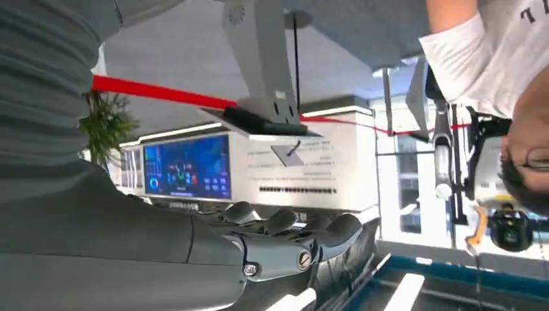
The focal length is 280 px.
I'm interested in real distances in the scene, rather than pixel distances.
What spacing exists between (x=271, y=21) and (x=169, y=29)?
1.626 metres

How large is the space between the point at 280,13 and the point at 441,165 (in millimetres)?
1232

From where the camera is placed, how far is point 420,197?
203.16 inches

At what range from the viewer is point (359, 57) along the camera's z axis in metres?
3.388

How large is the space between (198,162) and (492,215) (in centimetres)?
651.7

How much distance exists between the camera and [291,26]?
8.128 ft

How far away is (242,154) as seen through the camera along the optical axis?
261.78 inches

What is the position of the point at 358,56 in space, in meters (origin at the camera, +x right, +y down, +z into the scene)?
(1.002, -1.211, 3.350)

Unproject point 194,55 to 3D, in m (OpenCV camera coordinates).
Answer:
(-0.873, -1.110, 3.033)

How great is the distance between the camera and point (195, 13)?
2193 millimetres

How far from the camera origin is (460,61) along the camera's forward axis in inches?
24.11

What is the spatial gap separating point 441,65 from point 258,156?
19.115ft

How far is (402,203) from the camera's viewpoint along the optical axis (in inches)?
209.45

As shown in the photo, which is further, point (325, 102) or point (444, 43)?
point (325, 102)

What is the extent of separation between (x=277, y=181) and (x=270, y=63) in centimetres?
506.7

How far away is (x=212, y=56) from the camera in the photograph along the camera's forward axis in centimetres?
309.2

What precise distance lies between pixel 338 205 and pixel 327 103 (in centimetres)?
200.5

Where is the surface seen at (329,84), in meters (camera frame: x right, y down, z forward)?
(0.883, -1.187, 4.550)

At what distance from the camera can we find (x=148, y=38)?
2553mm

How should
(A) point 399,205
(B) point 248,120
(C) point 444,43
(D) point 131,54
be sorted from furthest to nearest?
(A) point 399,205
(D) point 131,54
(B) point 248,120
(C) point 444,43

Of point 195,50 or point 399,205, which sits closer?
point 195,50

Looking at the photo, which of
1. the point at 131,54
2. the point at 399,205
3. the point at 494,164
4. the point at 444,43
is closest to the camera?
the point at 444,43

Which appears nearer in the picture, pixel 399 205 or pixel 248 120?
pixel 248 120
